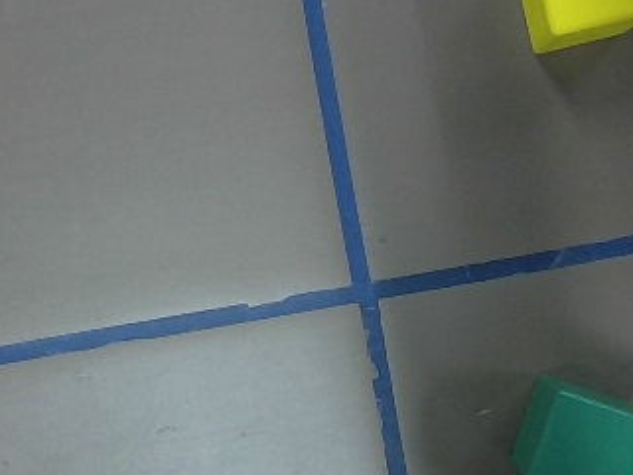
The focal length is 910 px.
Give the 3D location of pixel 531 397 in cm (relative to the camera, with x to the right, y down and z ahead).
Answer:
(11.2, 8.3, 47.3)

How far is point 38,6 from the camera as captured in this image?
48.3cm

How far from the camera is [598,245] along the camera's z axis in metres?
0.47

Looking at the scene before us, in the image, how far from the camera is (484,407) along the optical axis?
0.48m

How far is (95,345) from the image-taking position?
19.09 inches

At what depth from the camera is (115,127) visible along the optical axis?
1.584ft

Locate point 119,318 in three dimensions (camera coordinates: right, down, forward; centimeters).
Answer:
(-10.4, 4.3, 48.4)

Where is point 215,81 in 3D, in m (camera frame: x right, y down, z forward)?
(-0.052, -0.081, 0.480)

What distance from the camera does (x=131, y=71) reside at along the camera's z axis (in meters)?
0.48

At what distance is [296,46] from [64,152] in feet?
0.44

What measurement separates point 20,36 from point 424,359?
271mm

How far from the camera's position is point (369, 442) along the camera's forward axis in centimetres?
48.0

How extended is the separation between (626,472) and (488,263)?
0.405ft

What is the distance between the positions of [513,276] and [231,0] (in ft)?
0.67

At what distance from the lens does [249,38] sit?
479 millimetres

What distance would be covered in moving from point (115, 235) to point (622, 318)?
26.9 cm

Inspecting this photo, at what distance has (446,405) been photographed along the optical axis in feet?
1.57

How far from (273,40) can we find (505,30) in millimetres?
120
